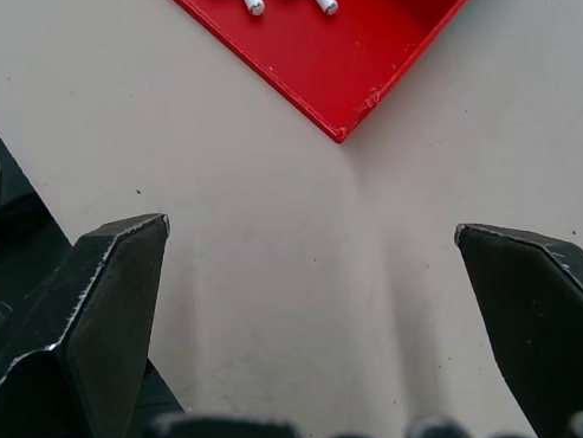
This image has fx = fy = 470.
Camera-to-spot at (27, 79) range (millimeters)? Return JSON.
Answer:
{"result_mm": 150}
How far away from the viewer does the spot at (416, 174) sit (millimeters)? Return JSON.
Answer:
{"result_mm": 178}
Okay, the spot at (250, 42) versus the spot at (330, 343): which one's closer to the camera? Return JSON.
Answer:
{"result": "spot at (330, 343)"}
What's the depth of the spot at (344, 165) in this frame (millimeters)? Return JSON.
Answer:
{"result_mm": 172}
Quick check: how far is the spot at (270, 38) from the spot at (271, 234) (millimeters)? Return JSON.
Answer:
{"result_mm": 78}
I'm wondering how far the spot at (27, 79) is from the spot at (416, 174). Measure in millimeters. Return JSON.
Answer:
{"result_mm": 141}
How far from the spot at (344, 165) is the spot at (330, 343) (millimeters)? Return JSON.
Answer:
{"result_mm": 64}
